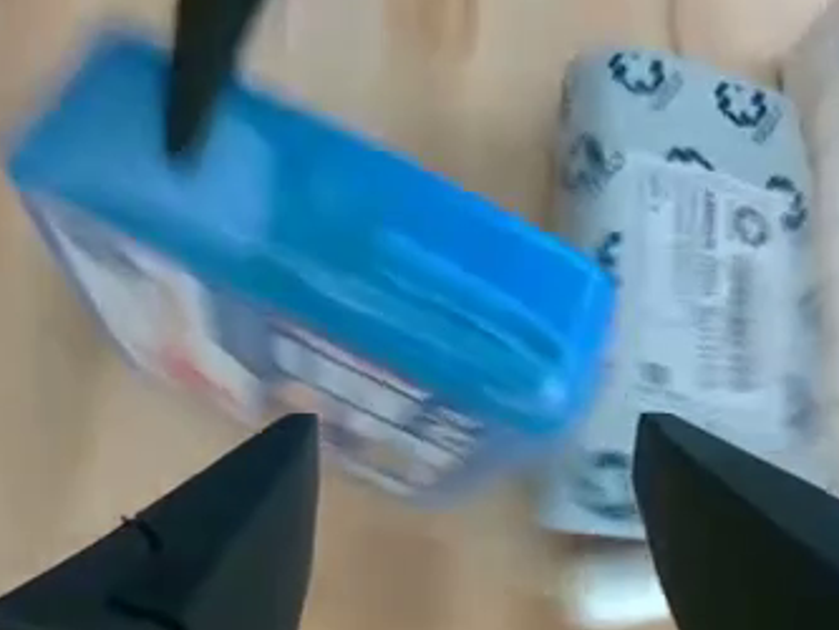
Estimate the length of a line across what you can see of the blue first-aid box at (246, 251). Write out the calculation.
Actual size ≈ 12.7 cm
Edge pixels: (17, 142), (583, 413)
Size in the image = √((583 - 17)² + (413 - 142)²) = 628 px
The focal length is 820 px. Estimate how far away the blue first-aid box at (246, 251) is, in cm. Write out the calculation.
Depth = focal length · actual size / size in the image = 820 · 12.7 / 628 = 16.6 cm
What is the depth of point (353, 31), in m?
0.377
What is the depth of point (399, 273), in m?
0.165
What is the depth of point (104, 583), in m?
0.062
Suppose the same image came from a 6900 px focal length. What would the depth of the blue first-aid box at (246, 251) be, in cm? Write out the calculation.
Depth = focal length · actual size / size in the image = 6900 · 12.7 / 628 = 139.5 cm
